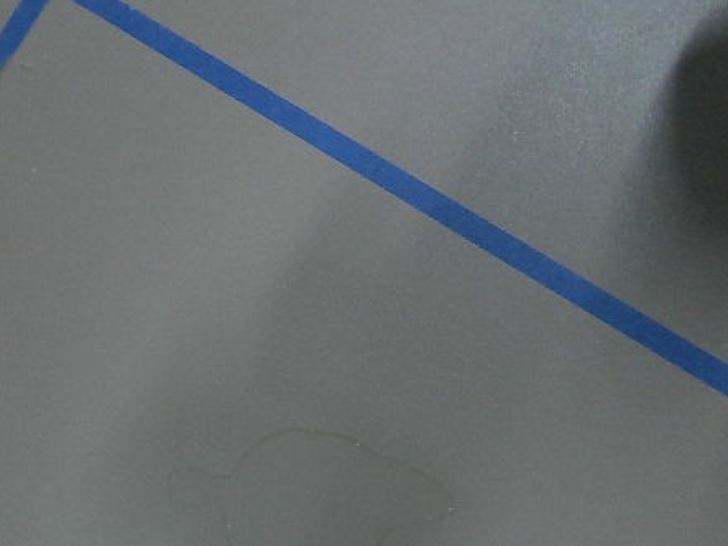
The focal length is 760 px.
- How far off is point [17, 81] from whoever took this picture (centimeters)? Leave out the unit.
= 30.3
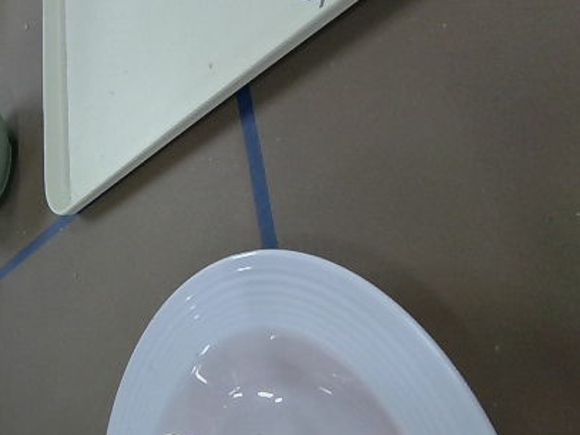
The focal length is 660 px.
- How far off is point [33, 120] from whoever took this picture (centimeters)? Leave out the unit.
= 53.3
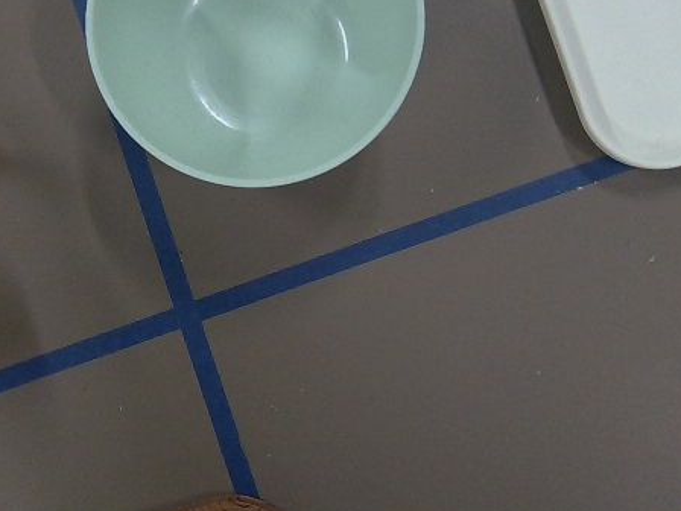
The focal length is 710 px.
- How far off is point [395, 289] from whoever took this picture (centimeters)? Leave out the unit.
= 32.8
